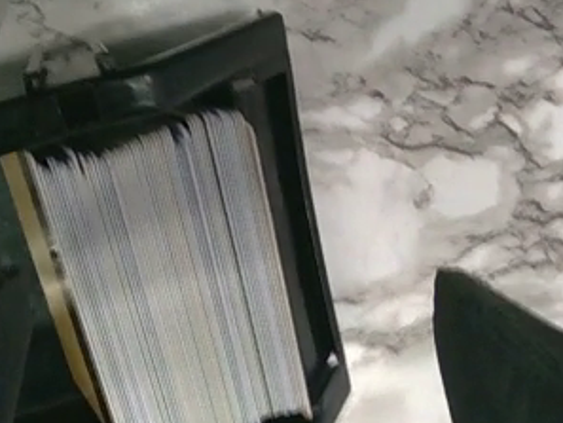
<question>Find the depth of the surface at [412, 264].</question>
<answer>I'd say 0.266m.</answer>
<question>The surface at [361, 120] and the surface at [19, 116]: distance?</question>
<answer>Just about 0.129m.</answer>
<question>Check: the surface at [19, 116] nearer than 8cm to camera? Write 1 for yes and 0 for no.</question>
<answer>0</answer>
